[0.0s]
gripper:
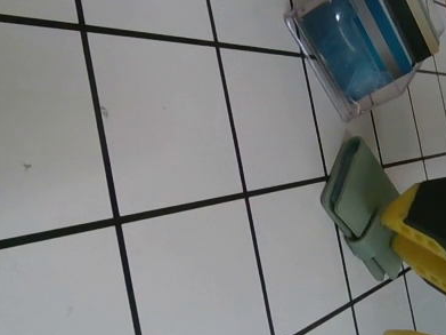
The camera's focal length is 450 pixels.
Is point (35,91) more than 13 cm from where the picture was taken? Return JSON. {"result": true}
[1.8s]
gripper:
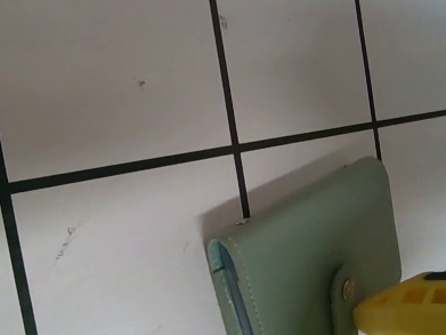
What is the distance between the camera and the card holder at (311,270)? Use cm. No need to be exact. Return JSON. {"result_cm": 20}
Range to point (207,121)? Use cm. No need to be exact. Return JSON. {"result_cm": 19}
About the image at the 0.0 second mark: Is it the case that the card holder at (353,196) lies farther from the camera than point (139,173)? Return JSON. {"result": true}
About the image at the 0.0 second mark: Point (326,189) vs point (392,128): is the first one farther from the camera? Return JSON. {"result": false}
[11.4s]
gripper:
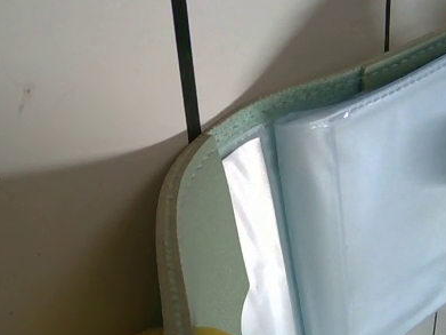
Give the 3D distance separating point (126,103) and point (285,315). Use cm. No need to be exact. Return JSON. {"result_cm": 7}
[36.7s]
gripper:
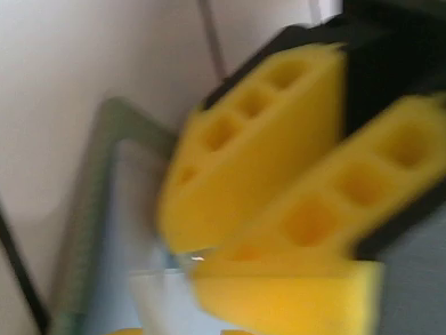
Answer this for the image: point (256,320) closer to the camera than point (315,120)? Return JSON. {"result": true}
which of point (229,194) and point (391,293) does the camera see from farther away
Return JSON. {"result": "point (229,194)"}
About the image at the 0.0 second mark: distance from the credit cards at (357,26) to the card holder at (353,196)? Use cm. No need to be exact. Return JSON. {"result_cm": 13}
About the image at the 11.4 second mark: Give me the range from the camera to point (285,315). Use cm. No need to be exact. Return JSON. {"result_cm": 12}
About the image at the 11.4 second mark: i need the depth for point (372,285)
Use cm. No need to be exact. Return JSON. {"result_cm": 13}
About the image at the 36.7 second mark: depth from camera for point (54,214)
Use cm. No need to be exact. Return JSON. {"result_cm": 11}
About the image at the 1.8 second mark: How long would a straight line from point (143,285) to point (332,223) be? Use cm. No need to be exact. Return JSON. {"result_cm": 9}
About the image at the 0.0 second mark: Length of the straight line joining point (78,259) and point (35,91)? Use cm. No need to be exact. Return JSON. {"result_cm": 8}
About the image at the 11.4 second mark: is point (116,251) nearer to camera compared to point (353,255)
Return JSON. {"result": true}
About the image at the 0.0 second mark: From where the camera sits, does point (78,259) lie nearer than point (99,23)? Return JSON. {"result": true}
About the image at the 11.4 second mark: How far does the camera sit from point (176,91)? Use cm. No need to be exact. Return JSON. {"result_cm": 9}
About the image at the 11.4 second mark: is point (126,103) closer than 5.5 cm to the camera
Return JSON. {"result": false}
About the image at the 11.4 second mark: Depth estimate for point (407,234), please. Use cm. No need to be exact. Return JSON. {"result_cm": 14}
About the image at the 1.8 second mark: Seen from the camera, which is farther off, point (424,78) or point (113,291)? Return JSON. {"result": "point (424,78)"}
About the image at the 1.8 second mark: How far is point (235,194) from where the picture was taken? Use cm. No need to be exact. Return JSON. {"result_cm": 20}
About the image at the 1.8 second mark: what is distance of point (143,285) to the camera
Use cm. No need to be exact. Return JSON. {"result_cm": 17}
